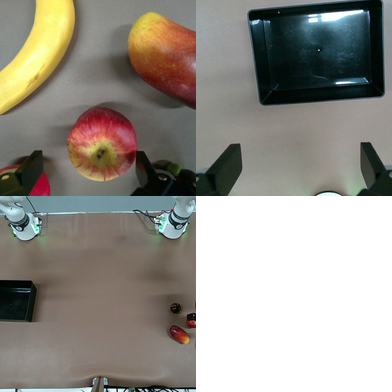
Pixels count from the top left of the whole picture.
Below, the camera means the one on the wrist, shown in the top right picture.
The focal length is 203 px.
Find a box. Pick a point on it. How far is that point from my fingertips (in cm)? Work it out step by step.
Where the fingertips would meet: pixel (300, 146), depth ≈ 16.4 cm
Box: pixel (324, 95), depth ≈ 55.2 cm
Forward = object depth - fingertip depth = 55.2 - 16.4 = 38.8 cm
Right of the fingertips ≈ 3.8 cm
Down from the fingertips ≈ 0.4 cm
Straight-line distance = sqrt(forward^2 + right^2 + down^2) = sqrt(38.8^2 + 3.8^2 + 0.4^2) = 39.0 cm
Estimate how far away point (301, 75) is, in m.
0.61
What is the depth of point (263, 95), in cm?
54.2
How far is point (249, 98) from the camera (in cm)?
63.6
